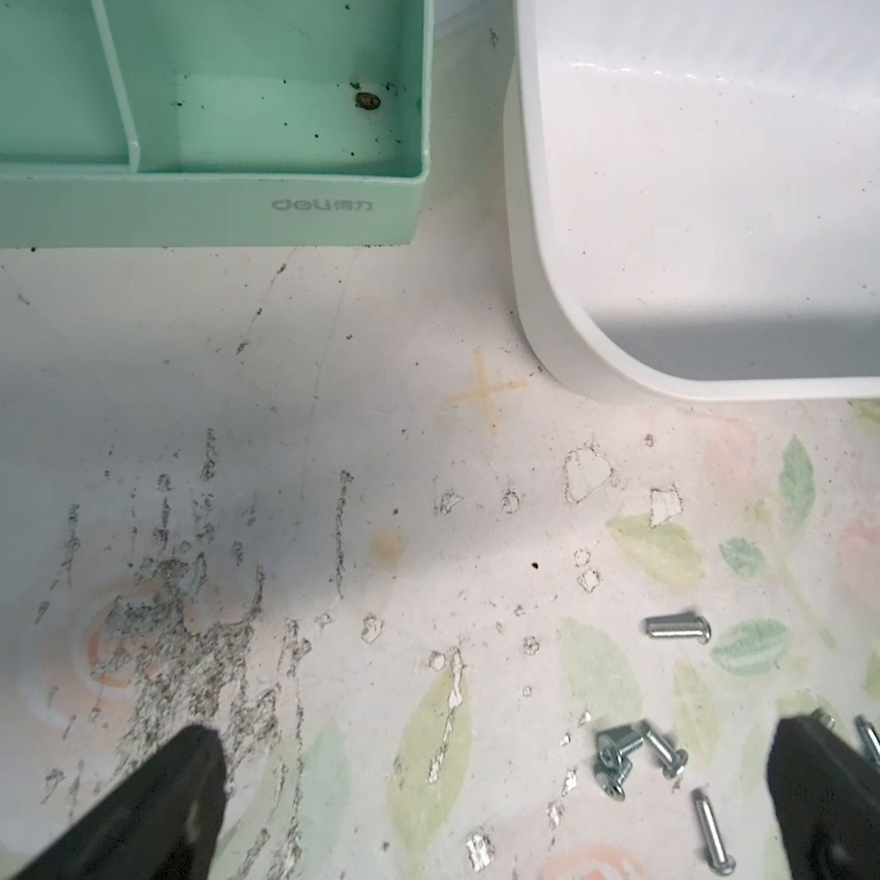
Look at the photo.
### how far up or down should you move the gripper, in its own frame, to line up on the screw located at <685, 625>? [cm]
Down by 8.4 centimetres

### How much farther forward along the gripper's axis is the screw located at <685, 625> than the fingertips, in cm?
~9.8 centimetres

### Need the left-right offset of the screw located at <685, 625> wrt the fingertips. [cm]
Right by 7.0 centimetres

